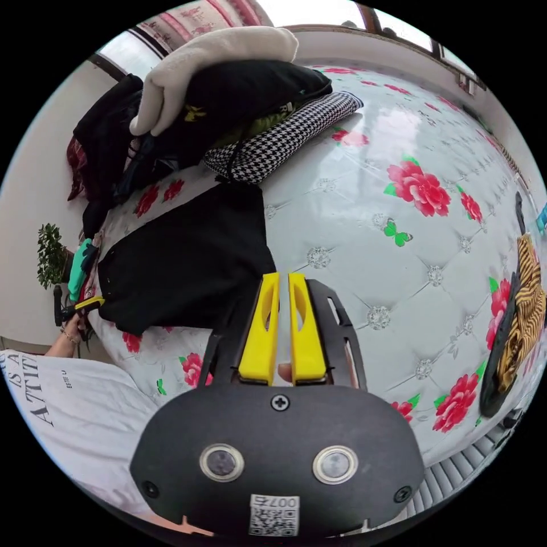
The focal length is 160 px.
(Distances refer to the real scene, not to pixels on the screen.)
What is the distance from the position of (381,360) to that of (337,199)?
25.9 centimetres

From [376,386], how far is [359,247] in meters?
0.21

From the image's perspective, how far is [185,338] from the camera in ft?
0.85

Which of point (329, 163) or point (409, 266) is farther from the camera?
point (329, 163)

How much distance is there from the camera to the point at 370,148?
239 mm

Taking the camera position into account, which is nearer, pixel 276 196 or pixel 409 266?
pixel 409 266

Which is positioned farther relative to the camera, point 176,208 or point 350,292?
point 176,208

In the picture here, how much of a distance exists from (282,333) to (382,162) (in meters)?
0.38

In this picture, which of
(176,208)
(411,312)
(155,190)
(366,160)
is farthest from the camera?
(155,190)

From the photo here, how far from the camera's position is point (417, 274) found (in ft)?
0.61

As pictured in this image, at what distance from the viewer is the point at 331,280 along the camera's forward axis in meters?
0.22

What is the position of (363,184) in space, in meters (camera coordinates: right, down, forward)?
(0.158, -0.167, 0.230)

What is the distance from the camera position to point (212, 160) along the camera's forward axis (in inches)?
10.82

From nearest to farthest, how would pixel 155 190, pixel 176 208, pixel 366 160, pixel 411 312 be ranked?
pixel 411 312
pixel 366 160
pixel 176 208
pixel 155 190

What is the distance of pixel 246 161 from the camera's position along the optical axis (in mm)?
231

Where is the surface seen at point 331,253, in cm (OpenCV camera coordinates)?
(8.4, -3.6, 22.4)

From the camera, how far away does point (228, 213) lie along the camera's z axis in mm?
276

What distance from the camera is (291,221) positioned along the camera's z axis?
24.9 centimetres

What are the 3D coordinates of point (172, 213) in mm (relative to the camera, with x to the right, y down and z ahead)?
(-251, -160, 326)

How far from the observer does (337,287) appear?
21.3 cm

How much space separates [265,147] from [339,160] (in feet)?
0.49

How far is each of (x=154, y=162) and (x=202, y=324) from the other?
52.0 cm

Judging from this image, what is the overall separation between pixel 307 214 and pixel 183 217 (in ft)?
0.87
